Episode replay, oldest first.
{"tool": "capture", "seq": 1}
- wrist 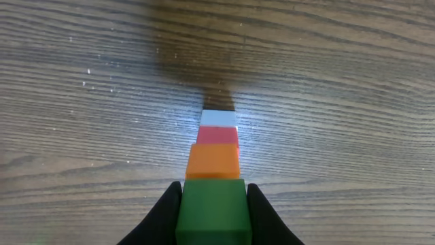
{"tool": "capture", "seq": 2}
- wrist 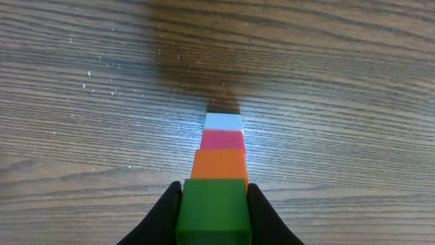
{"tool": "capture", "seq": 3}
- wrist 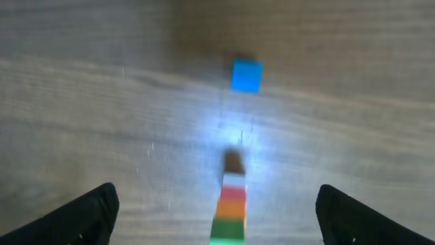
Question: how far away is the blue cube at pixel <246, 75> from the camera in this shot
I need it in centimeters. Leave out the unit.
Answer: 20.8

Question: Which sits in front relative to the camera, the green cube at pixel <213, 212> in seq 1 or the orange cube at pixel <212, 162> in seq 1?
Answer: green cube

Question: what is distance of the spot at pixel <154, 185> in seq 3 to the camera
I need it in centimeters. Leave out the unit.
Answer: 26.9

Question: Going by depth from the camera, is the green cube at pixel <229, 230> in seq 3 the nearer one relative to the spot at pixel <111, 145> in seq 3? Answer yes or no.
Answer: yes

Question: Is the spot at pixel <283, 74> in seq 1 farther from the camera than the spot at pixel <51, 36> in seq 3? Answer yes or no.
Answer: no

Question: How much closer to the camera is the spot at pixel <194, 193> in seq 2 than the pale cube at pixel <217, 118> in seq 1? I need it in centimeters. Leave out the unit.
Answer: 7.8

